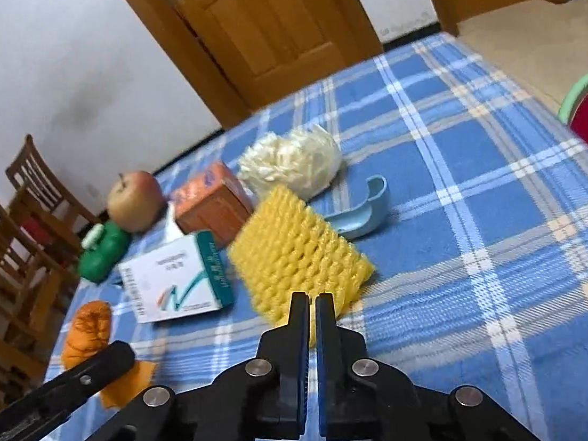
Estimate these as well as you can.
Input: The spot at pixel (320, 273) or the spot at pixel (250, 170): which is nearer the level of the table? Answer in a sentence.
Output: Of the spot at pixel (320, 273) and the spot at pixel (250, 170), the spot at pixel (320, 273) is lower.
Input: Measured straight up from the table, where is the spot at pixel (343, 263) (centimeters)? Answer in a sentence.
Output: Relative to the table, the height of the spot at pixel (343, 263) is 1.8 cm.
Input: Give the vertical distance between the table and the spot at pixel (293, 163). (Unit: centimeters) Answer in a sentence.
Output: Relative to the table, the height of the spot at pixel (293, 163) is 3.3 cm.
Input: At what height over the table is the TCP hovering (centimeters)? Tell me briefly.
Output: The fingertips are 3.2 cm off the table.
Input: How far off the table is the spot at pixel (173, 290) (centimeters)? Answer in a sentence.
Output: Relative to the table, the height of the spot at pixel (173, 290) is 2.6 cm.
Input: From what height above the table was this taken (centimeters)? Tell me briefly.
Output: The camera is 13.6 cm above the table.
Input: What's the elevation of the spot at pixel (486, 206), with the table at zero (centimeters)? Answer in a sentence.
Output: Relative to the table, the height of the spot at pixel (486, 206) is 0.0 cm.
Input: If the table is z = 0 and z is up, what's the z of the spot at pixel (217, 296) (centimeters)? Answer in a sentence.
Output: Measured up from the table, the spot at pixel (217, 296) is at 1.7 cm.
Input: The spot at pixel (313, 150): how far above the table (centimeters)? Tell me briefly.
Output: The spot at pixel (313, 150) is 3.3 cm above the table.
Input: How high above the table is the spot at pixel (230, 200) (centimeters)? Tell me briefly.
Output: The spot at pixel (230, 200) is 3.0 cm above the table.
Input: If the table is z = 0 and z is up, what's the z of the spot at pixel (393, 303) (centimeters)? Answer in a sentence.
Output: Measured up from the table, the spot at pixel (393, 303) is at 0.0 cm.
